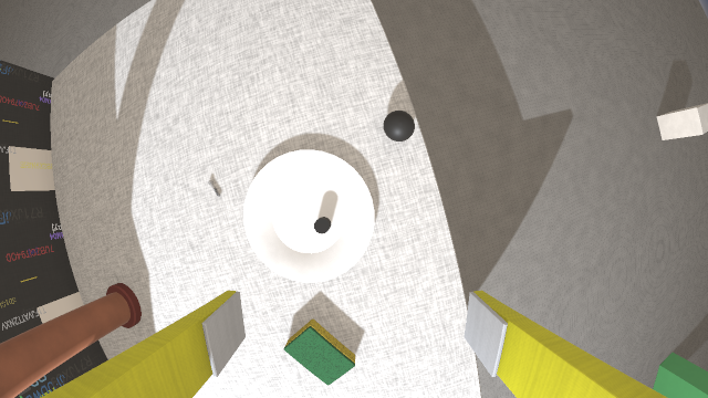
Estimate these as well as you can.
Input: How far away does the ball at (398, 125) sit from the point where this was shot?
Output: 0.356 m
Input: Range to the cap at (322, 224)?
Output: 0.377 m
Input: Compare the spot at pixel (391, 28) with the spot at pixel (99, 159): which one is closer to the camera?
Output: the spot at pixel (99, 159)
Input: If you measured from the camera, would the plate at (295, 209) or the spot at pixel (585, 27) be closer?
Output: the plate at (295, 209)
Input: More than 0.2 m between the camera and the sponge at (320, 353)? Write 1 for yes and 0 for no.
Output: 1
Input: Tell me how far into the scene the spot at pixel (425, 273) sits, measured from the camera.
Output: 0.404 m
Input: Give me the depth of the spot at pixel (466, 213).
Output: 1.025 m
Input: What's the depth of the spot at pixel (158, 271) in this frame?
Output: 0.413 m
